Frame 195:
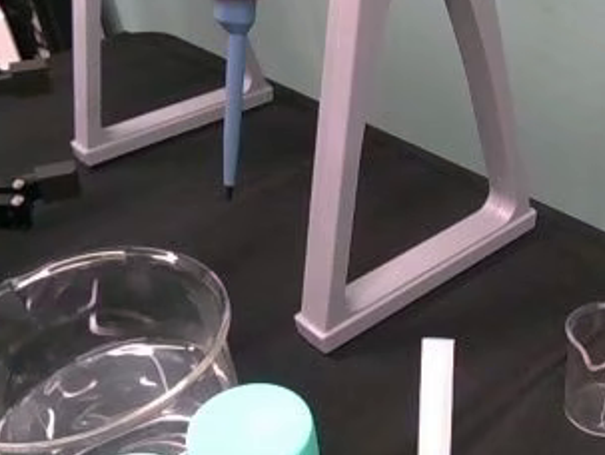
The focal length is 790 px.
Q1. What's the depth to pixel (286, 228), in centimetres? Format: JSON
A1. {"value_cm": 50.9}

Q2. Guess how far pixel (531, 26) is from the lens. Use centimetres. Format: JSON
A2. {"value_cm": 77.5}

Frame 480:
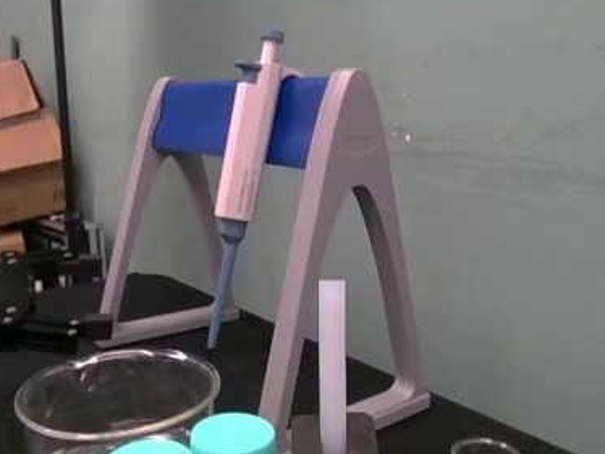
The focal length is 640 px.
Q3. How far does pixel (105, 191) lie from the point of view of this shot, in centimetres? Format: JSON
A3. {"value_cm": 174.0}

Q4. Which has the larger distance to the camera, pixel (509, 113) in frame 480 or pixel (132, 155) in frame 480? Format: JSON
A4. {"value": "pixel (132, 155) in frame 480"}

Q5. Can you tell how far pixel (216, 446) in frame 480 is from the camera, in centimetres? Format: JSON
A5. {"value_cm": 24.3}

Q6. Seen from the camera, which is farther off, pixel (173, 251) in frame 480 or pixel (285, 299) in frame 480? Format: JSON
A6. {"value": "pixel (173, 251) in frame 480"}

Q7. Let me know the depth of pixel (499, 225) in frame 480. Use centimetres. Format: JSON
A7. {"value_cm": 78.6}

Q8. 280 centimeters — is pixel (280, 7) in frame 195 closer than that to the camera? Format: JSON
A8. {"value": true}

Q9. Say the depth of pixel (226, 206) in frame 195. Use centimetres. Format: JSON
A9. {"value_cm": 53.8}

